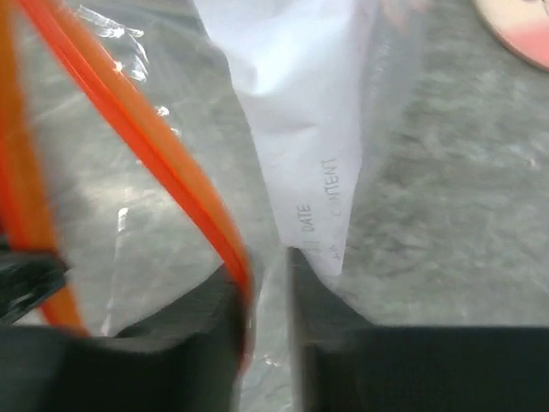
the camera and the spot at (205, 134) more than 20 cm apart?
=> yes
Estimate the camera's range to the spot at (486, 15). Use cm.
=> 34.9 cm
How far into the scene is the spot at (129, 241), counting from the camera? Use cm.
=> 34.3 cm
